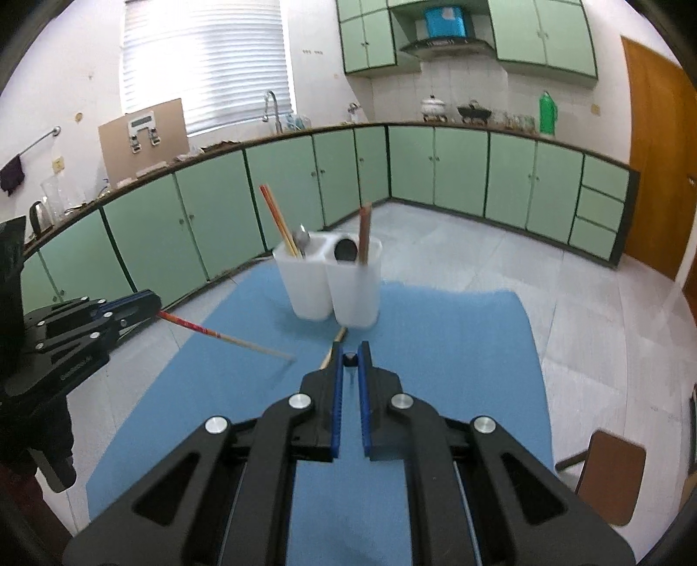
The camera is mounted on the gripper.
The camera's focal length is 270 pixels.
- pixel 220,169 z-depth: 1.2 m.
- pixel 220,169 → pixel 348,107 length: 1.7 m.
- spatial distance pixel 342,125 to pixel 214,99: 1.0 m.
- measured depth of pixel 214,99: 1.4 m.
- pixel 315,189 or pixel 420,322 in front: Pixel 420,322.
- pixel 496,127–pixel 315,189 distance: 1.4 m.
- pixel 496,127 z-depth: 1.5 m.
- pixel 348,107 distance to camera: 2.3 m.
